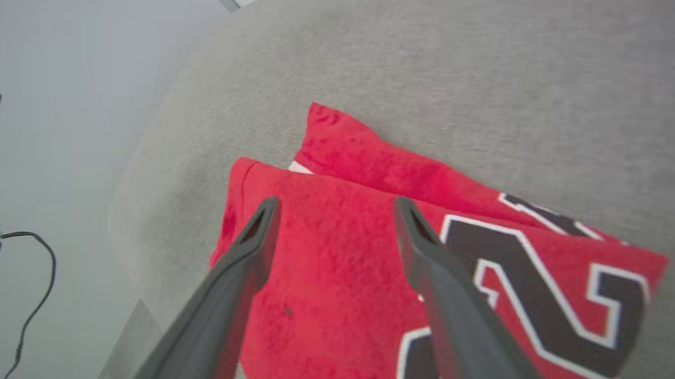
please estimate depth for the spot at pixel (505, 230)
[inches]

5.3

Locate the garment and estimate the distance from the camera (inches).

(339, 262), 6.4 inches

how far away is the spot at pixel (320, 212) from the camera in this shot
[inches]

7.1

